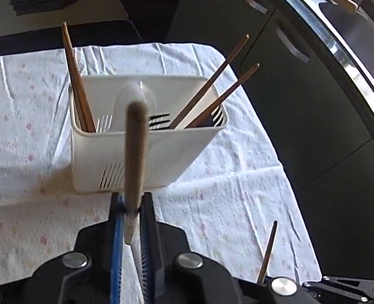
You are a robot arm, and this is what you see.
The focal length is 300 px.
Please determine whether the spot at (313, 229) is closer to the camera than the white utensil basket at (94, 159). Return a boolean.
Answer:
false
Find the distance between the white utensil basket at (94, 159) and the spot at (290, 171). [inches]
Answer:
about 26.5 inches
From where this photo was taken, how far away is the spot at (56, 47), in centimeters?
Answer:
about 134.1 centimeters
